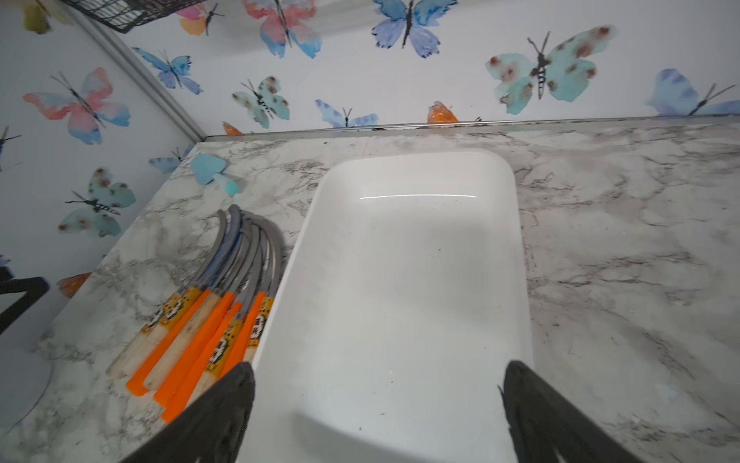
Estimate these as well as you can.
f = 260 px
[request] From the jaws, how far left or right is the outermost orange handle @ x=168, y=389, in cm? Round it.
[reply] left: 26 centimeters
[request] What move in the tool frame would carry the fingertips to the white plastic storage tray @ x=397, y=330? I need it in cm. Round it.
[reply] right: 3 centimeters, down: 15 centimeters and forward: 16 centimeters
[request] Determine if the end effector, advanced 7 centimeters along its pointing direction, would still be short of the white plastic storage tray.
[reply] yes
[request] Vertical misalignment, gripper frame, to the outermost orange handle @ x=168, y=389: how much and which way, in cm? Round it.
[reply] down: 23 centimeters
